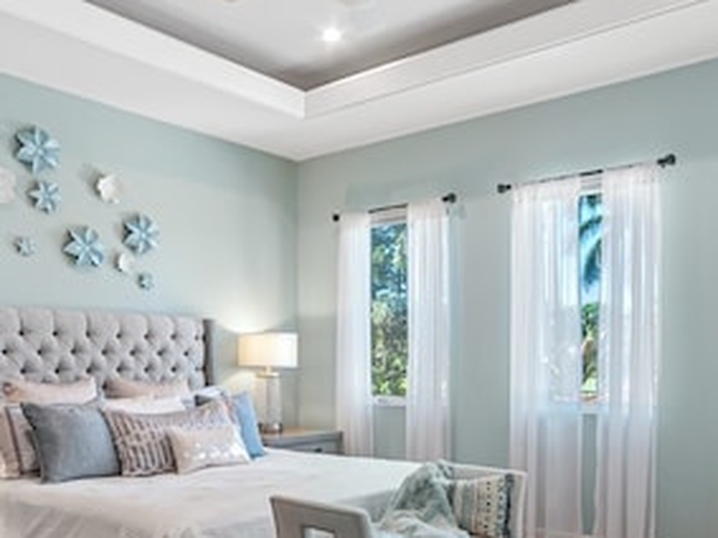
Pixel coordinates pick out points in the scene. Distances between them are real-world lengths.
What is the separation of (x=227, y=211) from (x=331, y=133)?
0.94 metres

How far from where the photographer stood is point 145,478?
11.4 ft

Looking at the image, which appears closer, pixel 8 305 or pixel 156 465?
pixel 156 465

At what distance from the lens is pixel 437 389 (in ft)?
17.4

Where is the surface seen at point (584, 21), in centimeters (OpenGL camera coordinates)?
(110, 121, -400)

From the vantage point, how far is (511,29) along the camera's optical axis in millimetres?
4239

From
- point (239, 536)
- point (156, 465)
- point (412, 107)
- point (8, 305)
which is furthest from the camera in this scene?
point (412, 107)

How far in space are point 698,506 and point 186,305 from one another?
3369 millimetres

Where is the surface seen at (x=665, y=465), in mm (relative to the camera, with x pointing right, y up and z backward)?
(1700, -1106, -4412)

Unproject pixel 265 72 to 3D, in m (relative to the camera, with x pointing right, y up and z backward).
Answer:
(-0.63, 1.28, -5.14)

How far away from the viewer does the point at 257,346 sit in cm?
549

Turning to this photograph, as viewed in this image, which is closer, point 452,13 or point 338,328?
point 452,13

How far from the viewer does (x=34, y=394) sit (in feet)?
12.9

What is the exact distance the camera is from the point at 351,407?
575cm

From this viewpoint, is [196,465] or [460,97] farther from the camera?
[460,97]

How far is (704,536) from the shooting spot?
4264 millimetres

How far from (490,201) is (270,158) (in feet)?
6.02

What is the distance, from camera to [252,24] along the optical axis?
4376 mm

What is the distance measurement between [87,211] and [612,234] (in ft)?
10.3

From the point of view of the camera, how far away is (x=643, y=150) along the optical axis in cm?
465

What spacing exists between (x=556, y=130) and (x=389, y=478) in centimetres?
252

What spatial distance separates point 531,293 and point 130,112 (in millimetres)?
2807

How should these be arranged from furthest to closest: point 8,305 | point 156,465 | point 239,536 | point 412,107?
point 412,107 → point 8,305 → point 156,465 → point 239,536
